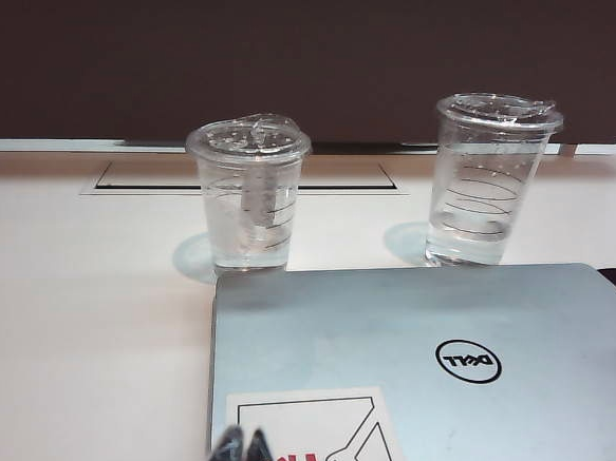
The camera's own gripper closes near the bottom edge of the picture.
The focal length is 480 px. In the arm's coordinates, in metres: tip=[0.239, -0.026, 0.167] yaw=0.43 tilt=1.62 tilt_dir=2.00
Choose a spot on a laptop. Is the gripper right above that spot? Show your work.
Laptop: pixel (400, 328)
Where the gripper would land: below the image
Offset right in the image ≈ 0.085 m
Offset up in the image ≈ 0.215 m
Image right, in the arm's axes = (cos(yaw), sin(yaw)) = (cos(0.43), sin(0.43)) = (0.909, 0.417)
Image up, in the arm's axes = (-sin(yaw), cos(yaw)) = (-0.417, 0.909)
Move = offset right × image right + offset up × image up = 0.085 × (0.909, 0.417) + 0.215 × (-0.417, 0.909) = (-0.012, 0.231) m
Target = tip + move = (0.239, -0.026) + (-0.012, 0.231) = (0.227, 0.205) m
Length of the move = √((-0.012)² + 0.231²) = 0.231 m
Lined up (within 0.02 m)? 0.231 ≥ 0.02, so no
